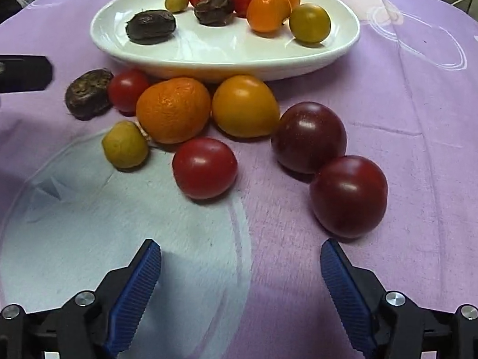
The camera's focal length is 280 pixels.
Which would a tape measure from the camera show a bigger reading for, the red tomato @ [203, 166] or the orange tomato @ [268, 8]?
Answer:
The orange tomato.
If you crop this photo from the bottom edge upward, is the red tomato @ [203, 166] the last of the two to be cut away, compared with the orange tomato @ [268, 8]?
Answer:
No.
